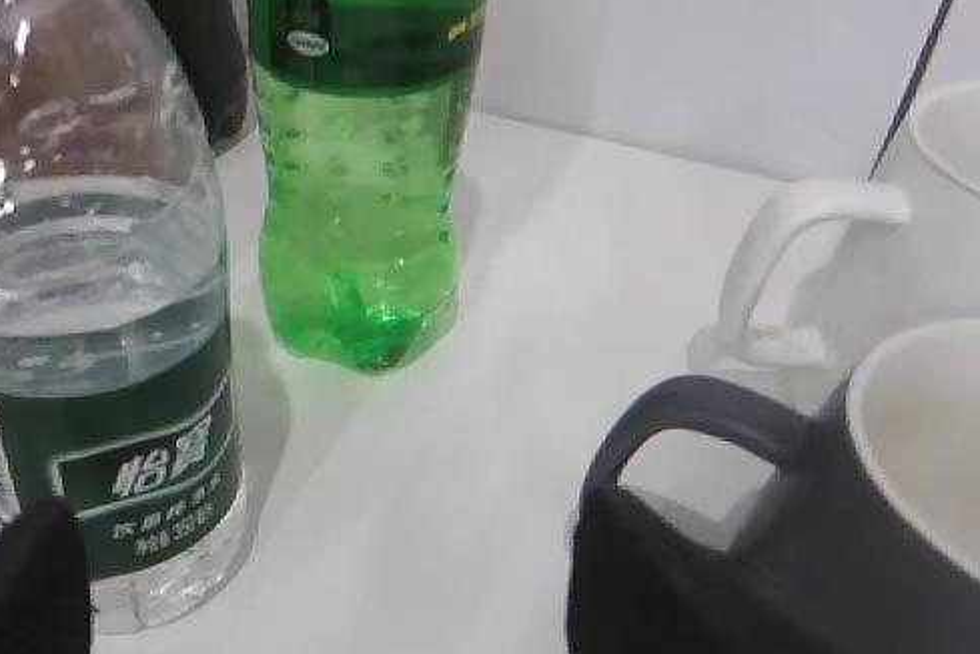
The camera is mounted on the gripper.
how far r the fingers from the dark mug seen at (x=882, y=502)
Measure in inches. My estimate: 3.4 in.
